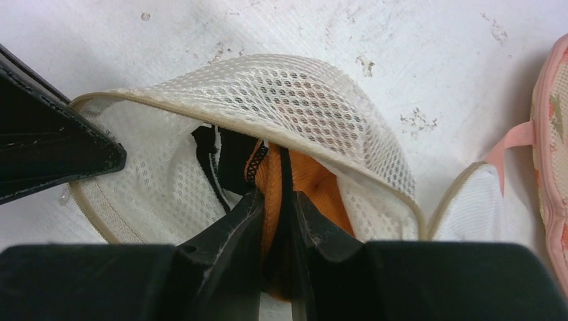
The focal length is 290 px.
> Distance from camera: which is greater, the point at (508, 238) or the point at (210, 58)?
point at (508, 238)
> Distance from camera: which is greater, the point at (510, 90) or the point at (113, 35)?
point at (510, 90)
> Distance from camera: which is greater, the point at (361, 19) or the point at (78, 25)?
point at (361, 19)
